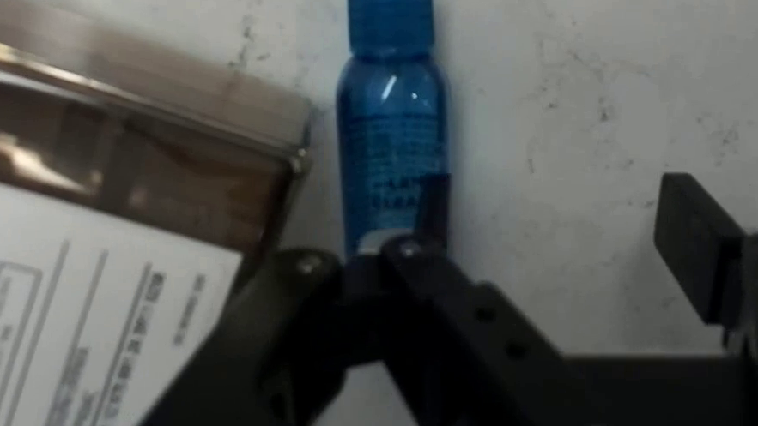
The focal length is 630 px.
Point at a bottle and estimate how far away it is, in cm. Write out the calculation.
Position in the image: (392, 113)
Edge pixels: (340, 79), (440, 73)
Size in the image = √((440 - 340)² + (79 - 73)²) = 100 px
Actual size ≈ 2.7 cm
Distance from the camera = focal length · actual size / size in the image = 630 · 2.7 / 100 = 17.0 cm
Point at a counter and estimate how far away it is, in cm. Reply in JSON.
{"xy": [742, 45], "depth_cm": 20.5}
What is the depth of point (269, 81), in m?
0.18
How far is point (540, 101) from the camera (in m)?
0.20
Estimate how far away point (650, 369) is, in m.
0.09
